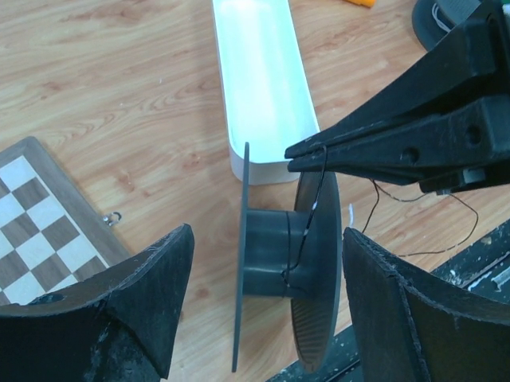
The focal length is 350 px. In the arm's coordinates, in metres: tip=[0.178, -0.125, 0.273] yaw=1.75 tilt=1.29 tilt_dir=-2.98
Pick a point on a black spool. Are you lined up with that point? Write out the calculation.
Black spool: at (279, 243)
Spot straight below the gripper: (255, 275)
Gap right in the picture ~ 0.017 m
Gap up in the picture ~ 0.022 m
Picture right, in the arm's axes = (cos(yaw), sin(yaw)) = (cos(1.75), sin(1.75)) = (-0.178, 0.984)
Picture up, in the arm's axes = (-sin(yaw), cos(yaw)) = (-0.984, -0.178)
Move = gap right * picture right + gap up * picture up = 0.017 * (-0.178, 0.984) + 0.022 * (-0.984, -0.178) = (-0.025, 0.013) m
New position = tip + move = (0.178, -0.125) + (-0.025, 0.013) = (0.153, -0.112) m
Length of the move = sqrt((-0.025)**2 + 0.013**2) = 0.028 m
Lined up (within 0.02 m)? 0.028 >= 0.02, so no
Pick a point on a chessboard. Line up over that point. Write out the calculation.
Chessboard: at (21, 240)
Spot straight below the gripper: (255, 275)
Gap right in the picture ~ -0.249 m
Gap up in the picture ~ 0.052 m
Picture right, in the arm's axes = (cos(yaw), sin(yaw)) = (cos(1.75), sin(1.75)) = (-0.178, 0.984)
Picture up, in the arm's axes = (-sin(yaw), cos(yaw)) = (-0.984, -0.178)
Move = gap right * picture right + gap up * picture up = -0.249 * (-0.178, 0.984) + 0.052 * (-0.984, -0.178) = (-0.007, -0.254) m
New position = tip + move = (0.178, -0.125) + (-0.007, -0.254) = (0.171, -0.379) m
Length of the move = sqrt((-0.007)**2 + (-0.254)**2) = 0.254 m
Lined up before the move (within 0.02 m)? 0.254 >= 0.02, so no
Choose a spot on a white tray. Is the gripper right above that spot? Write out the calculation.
White tray: at (272, 121)
Spot straight below the gripper: (255, 275)
Gap right in the picture ~ 0.025 m
Gap up in the picture ~ 0.237 m
Picture right, in the arm's axes = (cos(yaw), sin(yaw)) = (cos(1.75), sin(1.75)) = (-0.178, 0.984)
Picture up, in the arm's axes = (-sin(yaw), cos(yaw)) = (-0.984, -0.178)
Move = gap right * picture right + gap up * picture up = 0.025 * (-0.178, 0.984) + 0.237 * (-0.984, -0.178) = (-0.238, -0.018) m
New position = tip + move = (0.178, -0.125) + (-0.238, -0.018) = (-0.060, -0.143) m
Length of the move = sqrt((-0.238)**2 + (-0.018)**2) = 0.239 m
Lined up (within 0.02 m)? 0.239 >= 0.02, so no
